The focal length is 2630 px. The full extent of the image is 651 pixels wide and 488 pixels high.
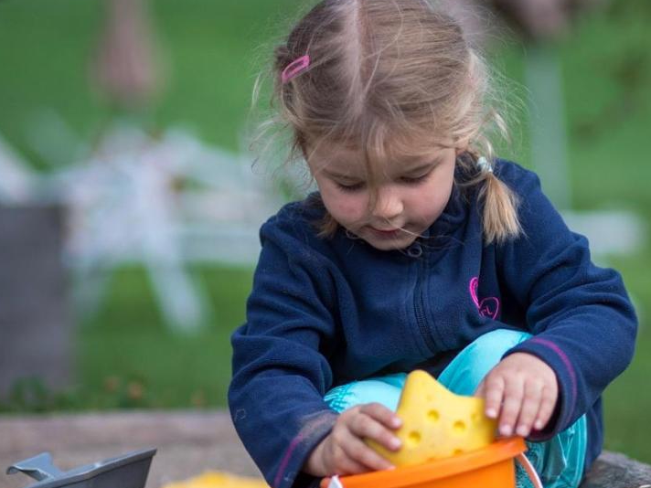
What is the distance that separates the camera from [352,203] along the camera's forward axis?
3.86m

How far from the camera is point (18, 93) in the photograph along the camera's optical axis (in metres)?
31.2

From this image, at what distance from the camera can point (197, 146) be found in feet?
67.8

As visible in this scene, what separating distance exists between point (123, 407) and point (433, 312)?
277 centimetres

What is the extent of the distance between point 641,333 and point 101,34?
8.89 metres

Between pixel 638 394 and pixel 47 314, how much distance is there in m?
2.73

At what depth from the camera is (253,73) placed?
14.8 ft

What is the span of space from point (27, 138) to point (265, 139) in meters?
23.8

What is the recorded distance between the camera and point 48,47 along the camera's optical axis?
35007 mm

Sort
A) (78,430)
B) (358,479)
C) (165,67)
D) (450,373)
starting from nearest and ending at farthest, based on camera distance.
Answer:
1. (358,479)
2. (450,373)
3. (78,430)
4. (165,67)

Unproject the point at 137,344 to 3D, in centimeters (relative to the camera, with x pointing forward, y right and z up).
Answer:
(1388, -99, -53)

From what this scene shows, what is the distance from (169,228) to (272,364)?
1225 cm

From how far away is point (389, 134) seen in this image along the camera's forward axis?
3.79 metres

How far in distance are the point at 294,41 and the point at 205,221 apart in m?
16.2

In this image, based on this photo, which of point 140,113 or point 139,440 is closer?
point 139,440

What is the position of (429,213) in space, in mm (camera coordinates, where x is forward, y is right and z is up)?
(3982, 157, 46)

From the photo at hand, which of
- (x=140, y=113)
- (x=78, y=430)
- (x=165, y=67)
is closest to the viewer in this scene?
(x=78, y=430)

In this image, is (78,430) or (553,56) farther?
(553,56)

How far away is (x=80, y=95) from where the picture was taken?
31565mm

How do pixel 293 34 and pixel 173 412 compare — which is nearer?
pixel 293 34

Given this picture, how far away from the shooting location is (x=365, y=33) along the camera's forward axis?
13.0 ft

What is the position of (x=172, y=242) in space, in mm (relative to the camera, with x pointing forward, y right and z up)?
(16146, -937, 8)

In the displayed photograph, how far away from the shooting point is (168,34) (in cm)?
3634
